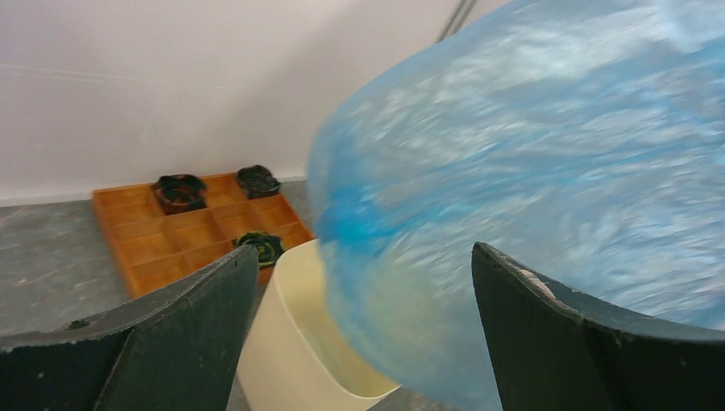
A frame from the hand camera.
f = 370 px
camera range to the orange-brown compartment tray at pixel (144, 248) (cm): 64.5
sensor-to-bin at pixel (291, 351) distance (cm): 40.9
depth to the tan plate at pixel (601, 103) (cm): Tan plate not found
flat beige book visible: No
